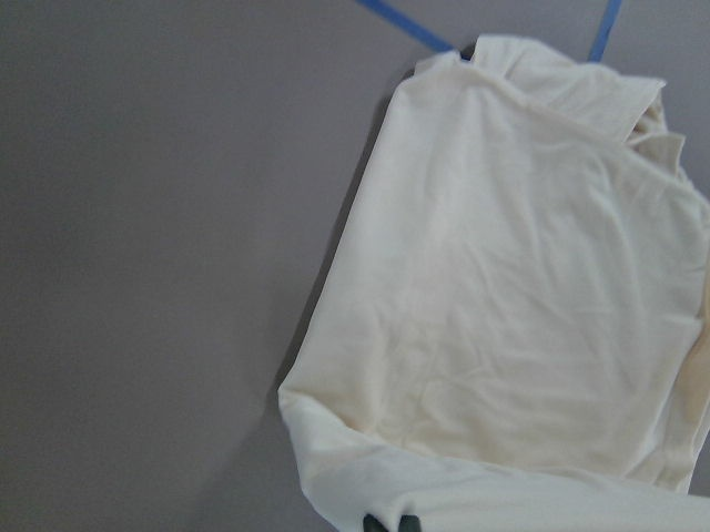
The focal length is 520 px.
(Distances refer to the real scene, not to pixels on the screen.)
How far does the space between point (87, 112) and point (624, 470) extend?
0.40 metres

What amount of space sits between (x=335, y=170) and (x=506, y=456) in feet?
0.68

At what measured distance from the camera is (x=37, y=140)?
273 millimetres

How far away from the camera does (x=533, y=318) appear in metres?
0.34

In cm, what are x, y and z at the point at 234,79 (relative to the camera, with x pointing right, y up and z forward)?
(-7.1, 11.2, 30.3)

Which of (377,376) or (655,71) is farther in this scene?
(655,71)

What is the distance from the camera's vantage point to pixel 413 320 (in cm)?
31.3

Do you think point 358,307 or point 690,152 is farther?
point 690,152

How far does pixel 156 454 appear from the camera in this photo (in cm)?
27.5

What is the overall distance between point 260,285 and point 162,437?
0.10 metres

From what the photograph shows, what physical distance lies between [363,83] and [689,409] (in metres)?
0.32

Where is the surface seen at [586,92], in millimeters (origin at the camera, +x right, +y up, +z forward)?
(162, 124, 362)

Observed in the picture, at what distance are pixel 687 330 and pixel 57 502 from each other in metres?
0.41

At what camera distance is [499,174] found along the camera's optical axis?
34.4cm

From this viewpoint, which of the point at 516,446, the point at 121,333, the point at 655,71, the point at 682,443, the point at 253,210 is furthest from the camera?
the point at 655,71

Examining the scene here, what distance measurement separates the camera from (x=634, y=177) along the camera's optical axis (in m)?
0.37

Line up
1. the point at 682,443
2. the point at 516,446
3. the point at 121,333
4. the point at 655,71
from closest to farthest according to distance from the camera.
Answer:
the point at 121,333, the point at 516,446, the point at 682,443, the point at 655,71

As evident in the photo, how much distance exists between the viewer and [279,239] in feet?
0.99

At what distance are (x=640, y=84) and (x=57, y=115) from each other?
1.260ft

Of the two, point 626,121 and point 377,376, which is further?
point 626,121

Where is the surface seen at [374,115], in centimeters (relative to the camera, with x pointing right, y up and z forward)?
(1.2, 9.6, 32.5)

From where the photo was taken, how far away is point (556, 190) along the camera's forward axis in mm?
352

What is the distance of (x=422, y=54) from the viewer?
337 mm
